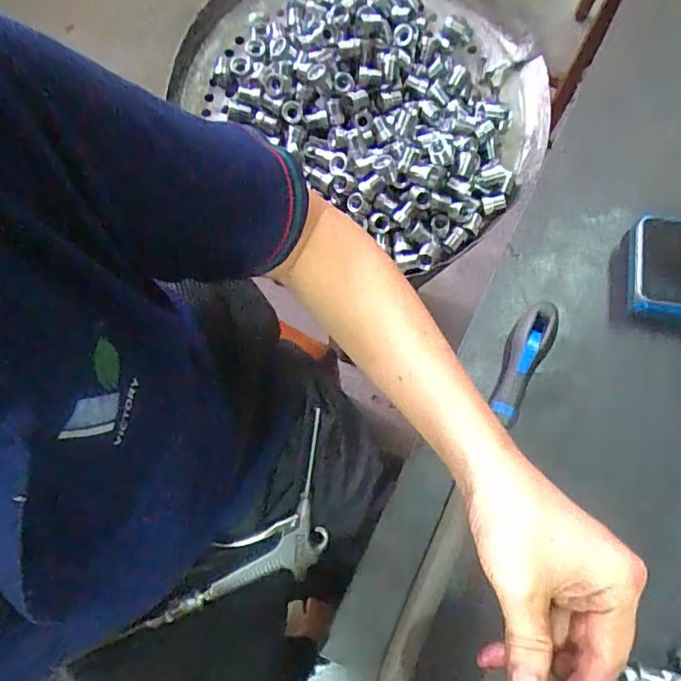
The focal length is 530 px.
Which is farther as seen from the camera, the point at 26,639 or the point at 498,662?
the point at 498,662

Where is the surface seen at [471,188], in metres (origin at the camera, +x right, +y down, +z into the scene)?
(0.132, -0.153, 0.536)

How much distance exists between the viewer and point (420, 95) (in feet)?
1.821

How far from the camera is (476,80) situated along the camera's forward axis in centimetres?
58.1

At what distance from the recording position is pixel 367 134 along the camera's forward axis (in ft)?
1.763

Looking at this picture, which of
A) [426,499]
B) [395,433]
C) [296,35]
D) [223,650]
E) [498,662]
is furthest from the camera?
[395,433]

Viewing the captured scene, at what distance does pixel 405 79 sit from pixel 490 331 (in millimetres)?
285

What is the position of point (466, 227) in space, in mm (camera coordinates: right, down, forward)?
(126, -113, 530)

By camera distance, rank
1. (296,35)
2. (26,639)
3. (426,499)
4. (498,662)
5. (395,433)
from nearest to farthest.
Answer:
(26,639)
(498,662)
(426,499)
(296,35)
(395,433)

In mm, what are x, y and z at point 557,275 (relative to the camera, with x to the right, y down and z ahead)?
(199, -60, 488)

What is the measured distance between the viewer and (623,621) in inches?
9.58

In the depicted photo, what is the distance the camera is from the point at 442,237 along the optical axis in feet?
1.737

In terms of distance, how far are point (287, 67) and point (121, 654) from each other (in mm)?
578

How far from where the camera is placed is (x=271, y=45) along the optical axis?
55.8 cm

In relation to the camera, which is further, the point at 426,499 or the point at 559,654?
the point at 426,499

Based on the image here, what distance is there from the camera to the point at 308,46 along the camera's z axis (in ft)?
1.800

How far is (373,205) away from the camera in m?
0.521

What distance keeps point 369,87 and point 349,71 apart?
2.7 centimetres

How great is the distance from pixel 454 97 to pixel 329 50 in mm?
138

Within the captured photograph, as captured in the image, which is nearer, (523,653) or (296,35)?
(523,653)

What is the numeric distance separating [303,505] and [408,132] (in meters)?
0.395

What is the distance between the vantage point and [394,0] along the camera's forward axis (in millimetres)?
569

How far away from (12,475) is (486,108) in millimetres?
552
